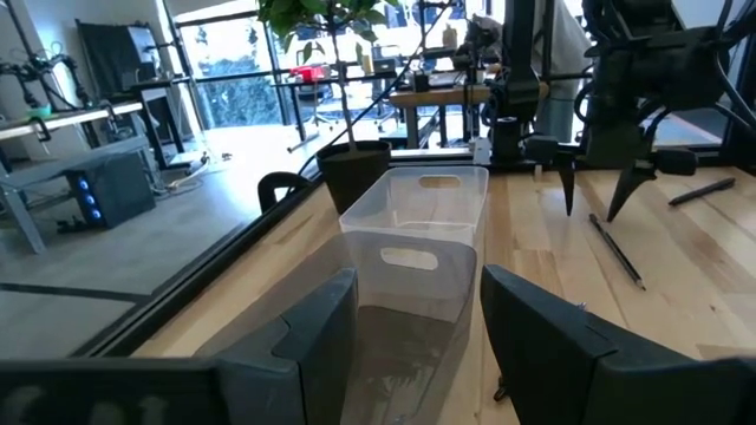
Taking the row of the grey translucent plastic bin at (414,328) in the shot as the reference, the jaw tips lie above it.
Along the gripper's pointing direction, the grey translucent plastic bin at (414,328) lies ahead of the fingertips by 203mm.
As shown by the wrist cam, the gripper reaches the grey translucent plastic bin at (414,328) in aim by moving down.
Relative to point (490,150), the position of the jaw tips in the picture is lower.
